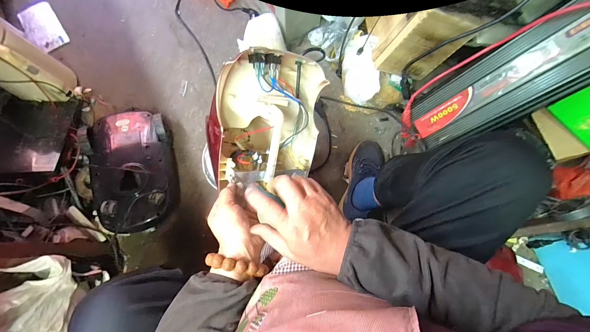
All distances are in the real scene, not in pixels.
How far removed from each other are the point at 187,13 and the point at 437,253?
118.3cm

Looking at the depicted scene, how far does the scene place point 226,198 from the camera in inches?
17.02

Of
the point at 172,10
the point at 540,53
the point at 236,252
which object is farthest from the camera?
the point at 172,10

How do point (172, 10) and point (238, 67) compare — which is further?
point (172, 10)

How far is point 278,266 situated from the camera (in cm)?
39.1

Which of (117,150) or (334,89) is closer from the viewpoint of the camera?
(117,150)

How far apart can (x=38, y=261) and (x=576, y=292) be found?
4.277ft

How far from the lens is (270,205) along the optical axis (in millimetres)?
305

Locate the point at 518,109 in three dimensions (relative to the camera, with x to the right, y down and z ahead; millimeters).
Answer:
(552, -139, 624)

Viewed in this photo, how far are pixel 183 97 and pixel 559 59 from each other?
3.462 feet

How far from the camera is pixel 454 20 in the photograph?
2.039ft

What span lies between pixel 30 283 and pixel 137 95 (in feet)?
2.105

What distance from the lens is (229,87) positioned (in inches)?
19.45

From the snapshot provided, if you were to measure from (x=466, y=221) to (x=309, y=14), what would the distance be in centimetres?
91.6

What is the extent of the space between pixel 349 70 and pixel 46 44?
1154 mm

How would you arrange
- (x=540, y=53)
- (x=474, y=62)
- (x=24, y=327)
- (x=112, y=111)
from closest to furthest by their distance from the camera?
(x=24, y=327), (x=540, y=53), (x=474, y=62), (x=112, y=111)

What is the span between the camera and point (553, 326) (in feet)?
0.797

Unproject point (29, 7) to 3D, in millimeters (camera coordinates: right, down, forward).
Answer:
(-1067, -636, 1019)

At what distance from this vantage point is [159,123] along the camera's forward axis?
31.48 inches

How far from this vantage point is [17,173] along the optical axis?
0.707 metres

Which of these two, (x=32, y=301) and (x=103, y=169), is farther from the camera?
(x=103, y=169)

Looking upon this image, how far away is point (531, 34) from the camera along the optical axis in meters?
0.583

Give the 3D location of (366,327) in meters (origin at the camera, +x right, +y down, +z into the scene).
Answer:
(0.063, 0.143, 0.224)
